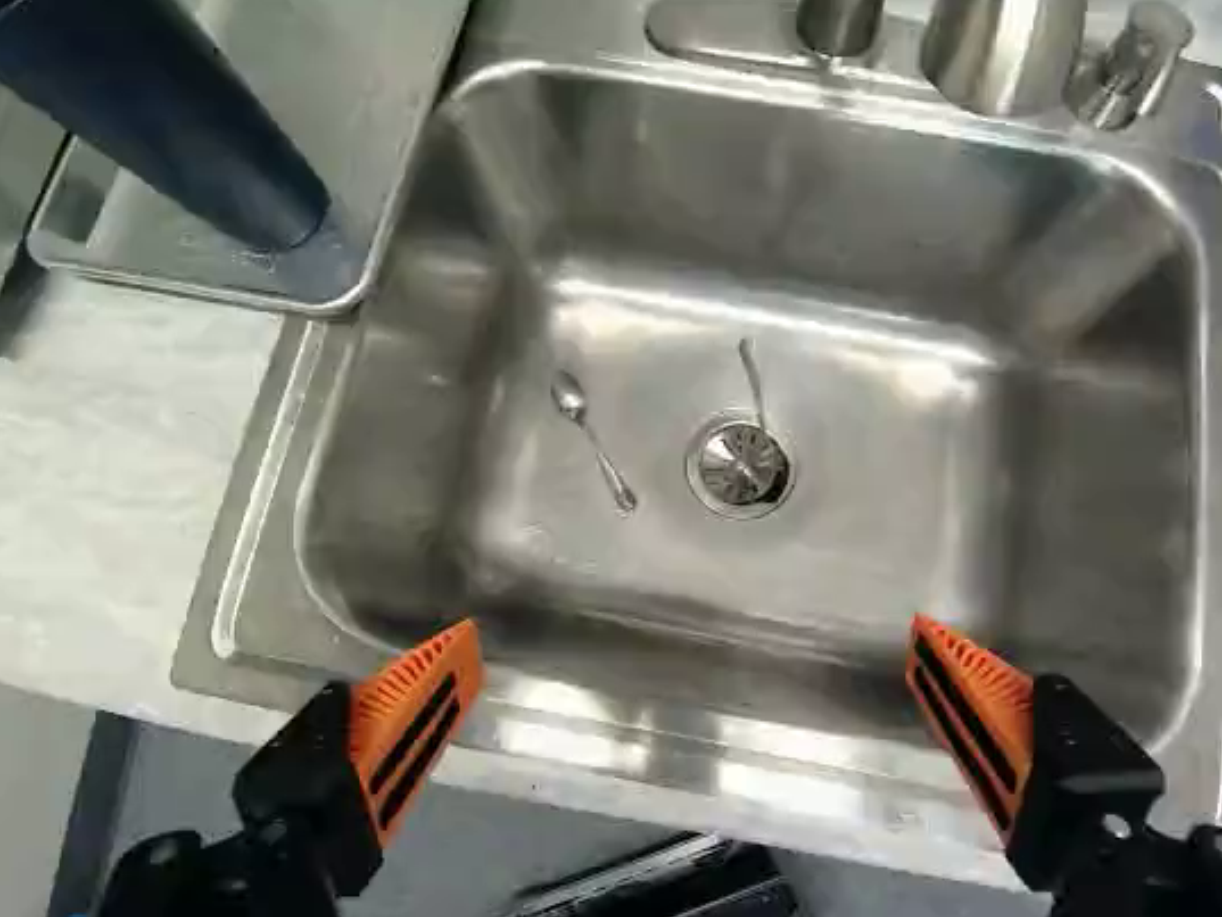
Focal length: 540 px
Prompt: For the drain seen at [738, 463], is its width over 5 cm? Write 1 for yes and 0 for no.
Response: 1

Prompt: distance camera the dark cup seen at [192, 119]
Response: 25.8 cm

